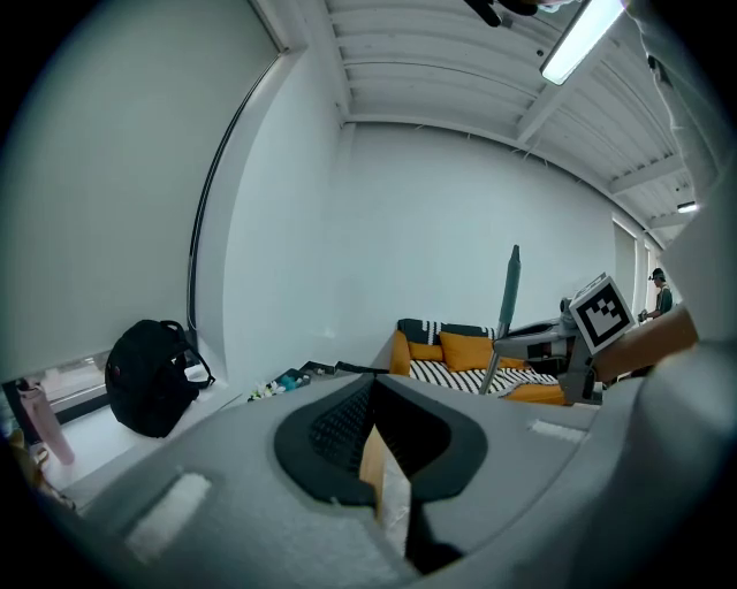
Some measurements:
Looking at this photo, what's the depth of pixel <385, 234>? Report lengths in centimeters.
157 cm, roughly.

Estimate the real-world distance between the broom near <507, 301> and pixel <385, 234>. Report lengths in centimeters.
Straight line: 145 cm.

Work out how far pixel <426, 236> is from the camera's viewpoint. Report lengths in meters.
Looks like 1.53 m.

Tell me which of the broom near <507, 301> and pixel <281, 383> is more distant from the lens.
pixel <281, 383>

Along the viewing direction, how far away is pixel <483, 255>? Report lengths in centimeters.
150 cm or so.

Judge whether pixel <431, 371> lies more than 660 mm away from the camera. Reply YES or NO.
YES

